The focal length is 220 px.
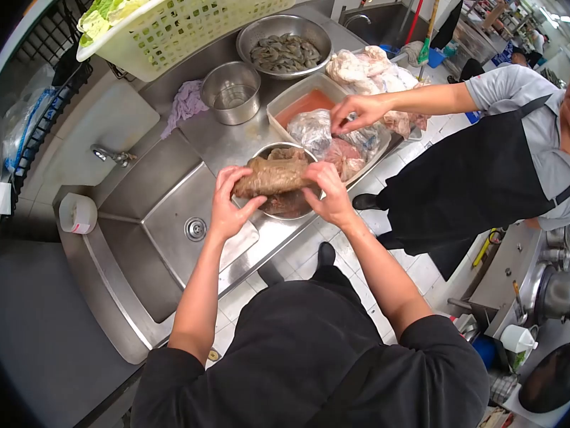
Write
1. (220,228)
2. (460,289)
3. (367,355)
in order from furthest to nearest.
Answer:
(460,289)
(220,228)
(367,355)

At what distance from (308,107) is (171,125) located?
51.6 cm

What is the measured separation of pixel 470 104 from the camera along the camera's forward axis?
390 mm

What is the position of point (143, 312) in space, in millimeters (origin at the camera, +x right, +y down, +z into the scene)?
(-517, 359, 615)

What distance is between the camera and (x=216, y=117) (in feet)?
2.187

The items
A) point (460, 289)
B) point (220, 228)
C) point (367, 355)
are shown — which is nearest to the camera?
point (367, 355)

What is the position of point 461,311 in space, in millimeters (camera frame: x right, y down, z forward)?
(1473, 854, 1263)

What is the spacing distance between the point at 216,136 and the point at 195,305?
0.531m

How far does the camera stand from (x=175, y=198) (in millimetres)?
1005

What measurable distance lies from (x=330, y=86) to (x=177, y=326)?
2.664 feet

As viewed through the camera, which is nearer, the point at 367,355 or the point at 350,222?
the point at 367,355

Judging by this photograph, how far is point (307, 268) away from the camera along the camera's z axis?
1439mm

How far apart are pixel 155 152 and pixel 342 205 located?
790 millimetres

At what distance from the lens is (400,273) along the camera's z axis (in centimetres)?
38.6

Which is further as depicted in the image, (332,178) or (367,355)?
(332,178)

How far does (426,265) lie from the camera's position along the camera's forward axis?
1463 mm

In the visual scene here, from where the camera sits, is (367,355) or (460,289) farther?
(460,289)

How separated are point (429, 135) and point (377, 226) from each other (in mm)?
1092

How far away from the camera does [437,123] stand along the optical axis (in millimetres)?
1567

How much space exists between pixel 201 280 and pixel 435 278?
1782 millimetres

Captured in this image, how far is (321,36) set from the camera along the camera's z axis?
0.593m

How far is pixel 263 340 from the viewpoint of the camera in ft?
0.971

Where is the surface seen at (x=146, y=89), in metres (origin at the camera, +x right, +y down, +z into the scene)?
(-0.457, -0.391, 0.515)
